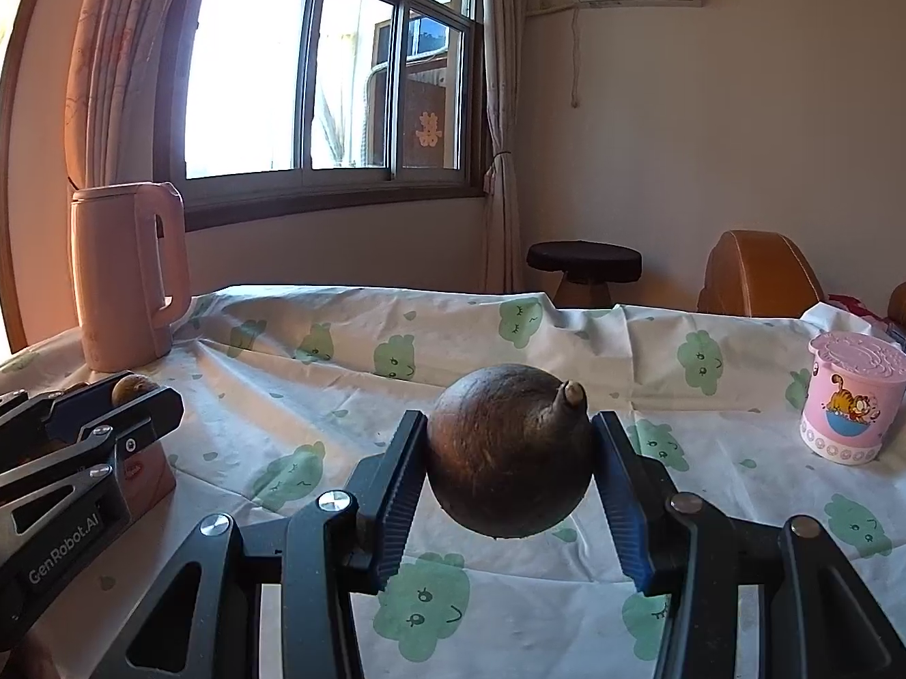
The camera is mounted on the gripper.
Looking at this photo, what's the depth of the black stool (centimeters)? Round it. Number only. -> 196
depth of the pink cartoon cup
In centimeters, please. Round it. Number only. -> 22
Give me the width of the dark round fruit at (511,431), please. In centimeters, please. Round it. Number only. -> 4
